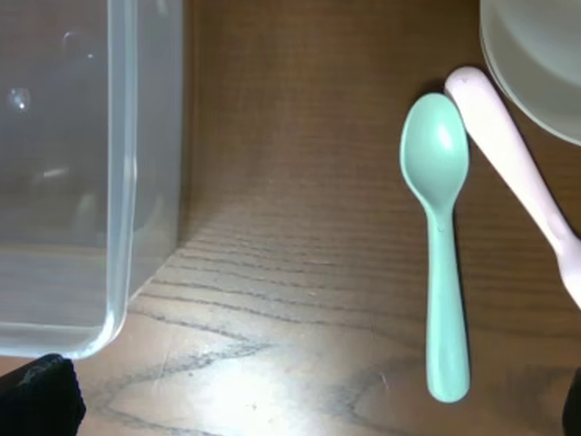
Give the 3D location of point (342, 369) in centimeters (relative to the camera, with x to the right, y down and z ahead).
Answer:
(2.9, 8.3, 27.7)

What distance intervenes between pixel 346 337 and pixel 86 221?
0.15 m

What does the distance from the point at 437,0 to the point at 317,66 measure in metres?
0.07

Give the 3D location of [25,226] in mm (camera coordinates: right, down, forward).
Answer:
(-144, 5, 282)

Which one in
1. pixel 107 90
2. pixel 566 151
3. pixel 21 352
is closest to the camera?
pixel 566 151

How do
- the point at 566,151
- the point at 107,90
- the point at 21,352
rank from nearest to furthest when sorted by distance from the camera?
the point at 566,151, the point at 107,90, the point at 21,352

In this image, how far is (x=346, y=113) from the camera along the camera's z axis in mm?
254

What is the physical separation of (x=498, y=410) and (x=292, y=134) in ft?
0.61

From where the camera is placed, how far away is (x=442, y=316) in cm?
26.3

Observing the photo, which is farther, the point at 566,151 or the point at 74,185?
the point at 74,185

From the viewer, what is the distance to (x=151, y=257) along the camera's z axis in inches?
10.94

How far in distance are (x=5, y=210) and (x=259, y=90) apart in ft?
0.50

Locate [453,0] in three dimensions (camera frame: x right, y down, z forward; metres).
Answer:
(0.078, -0.104, 0.239)

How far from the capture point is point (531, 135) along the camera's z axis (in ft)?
0.81

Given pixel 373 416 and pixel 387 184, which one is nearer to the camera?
pixel 387 184

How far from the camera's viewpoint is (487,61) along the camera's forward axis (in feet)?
0.80

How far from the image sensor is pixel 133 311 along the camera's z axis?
0.936ft

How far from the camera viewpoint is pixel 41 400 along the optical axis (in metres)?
0.09

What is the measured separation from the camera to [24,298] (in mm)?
290

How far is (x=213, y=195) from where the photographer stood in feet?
0.88

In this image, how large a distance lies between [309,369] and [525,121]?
171mm

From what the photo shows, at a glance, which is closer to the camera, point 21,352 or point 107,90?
point 107,90

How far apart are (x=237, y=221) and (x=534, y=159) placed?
0.15 metres
